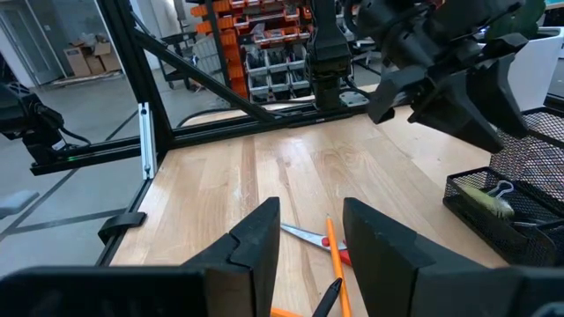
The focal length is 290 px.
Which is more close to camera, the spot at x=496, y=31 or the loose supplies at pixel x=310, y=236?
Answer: the loose supplies at pixel x=310, y=236
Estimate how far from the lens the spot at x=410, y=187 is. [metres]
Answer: 0.375 m
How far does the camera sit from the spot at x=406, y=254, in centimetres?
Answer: 6.2 cm
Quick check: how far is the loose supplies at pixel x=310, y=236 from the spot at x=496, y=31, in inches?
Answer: 16.7 in
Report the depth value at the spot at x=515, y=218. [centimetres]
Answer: 27.8 cm
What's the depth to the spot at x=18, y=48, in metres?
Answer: 4.630 m
